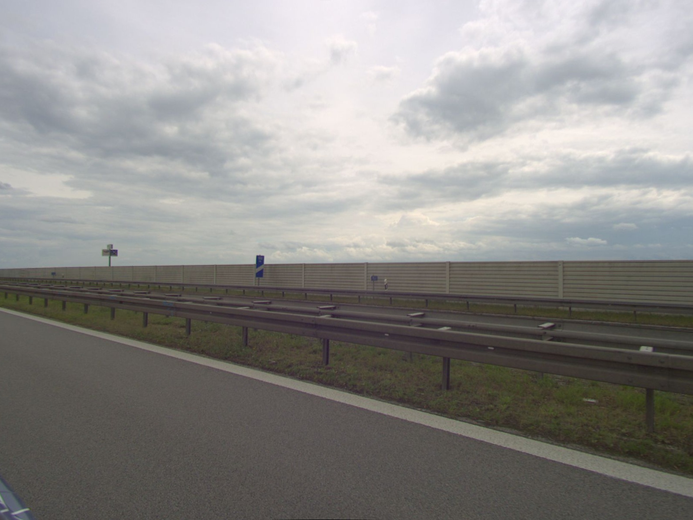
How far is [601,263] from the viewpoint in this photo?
17.2 m

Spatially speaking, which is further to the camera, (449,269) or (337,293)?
(337,293)

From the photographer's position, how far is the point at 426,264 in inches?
865

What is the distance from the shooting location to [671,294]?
51.8 feet

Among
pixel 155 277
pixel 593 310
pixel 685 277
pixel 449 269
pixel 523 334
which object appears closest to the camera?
pixel 523 334

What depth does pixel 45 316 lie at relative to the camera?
41.7ft

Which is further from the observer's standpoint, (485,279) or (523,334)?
(485,279)

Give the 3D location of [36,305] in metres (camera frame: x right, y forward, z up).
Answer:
(-11.95, 16.16, -1.72)

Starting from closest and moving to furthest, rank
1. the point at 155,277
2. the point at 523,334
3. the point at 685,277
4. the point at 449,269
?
the point at 523,334
the point at 685,277
the point at 449,269
the point at 155,277

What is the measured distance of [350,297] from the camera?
24.7 meters

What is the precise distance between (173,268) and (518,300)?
30.4 m

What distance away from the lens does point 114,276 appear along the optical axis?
1810 inches

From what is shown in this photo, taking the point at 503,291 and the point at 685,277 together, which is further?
the point at 503,291

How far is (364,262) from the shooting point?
24.3 metres

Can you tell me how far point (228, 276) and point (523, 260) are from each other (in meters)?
21.5

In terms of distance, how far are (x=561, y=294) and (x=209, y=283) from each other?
2557 cm

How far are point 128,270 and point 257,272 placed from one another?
21.8 metres

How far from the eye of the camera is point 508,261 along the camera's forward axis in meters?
19.4

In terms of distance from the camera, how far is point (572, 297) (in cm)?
1776

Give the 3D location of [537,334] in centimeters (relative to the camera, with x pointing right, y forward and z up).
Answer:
(264, 611, -100)

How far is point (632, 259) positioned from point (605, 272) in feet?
3.26

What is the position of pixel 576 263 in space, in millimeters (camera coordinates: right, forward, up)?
(9167, 17691, -120)

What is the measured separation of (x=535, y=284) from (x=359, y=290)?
937 cm
